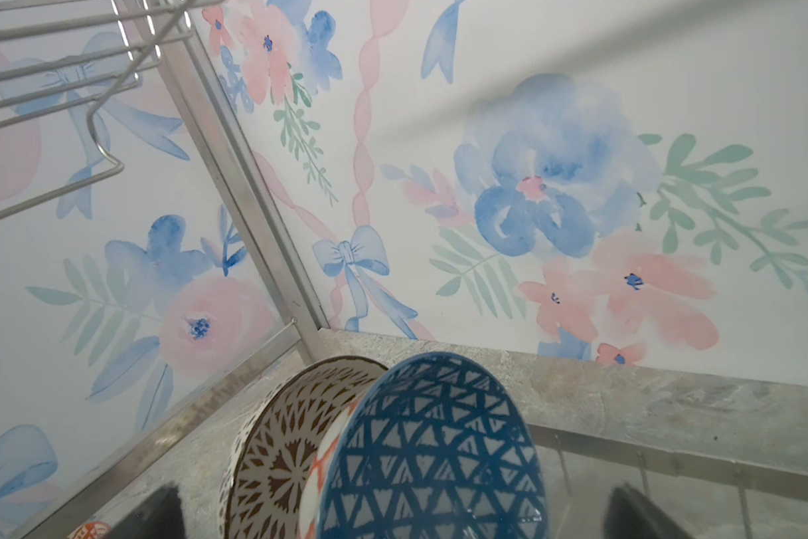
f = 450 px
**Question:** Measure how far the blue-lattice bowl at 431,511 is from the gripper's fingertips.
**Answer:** about 126 millimetres

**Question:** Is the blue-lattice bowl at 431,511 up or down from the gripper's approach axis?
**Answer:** down

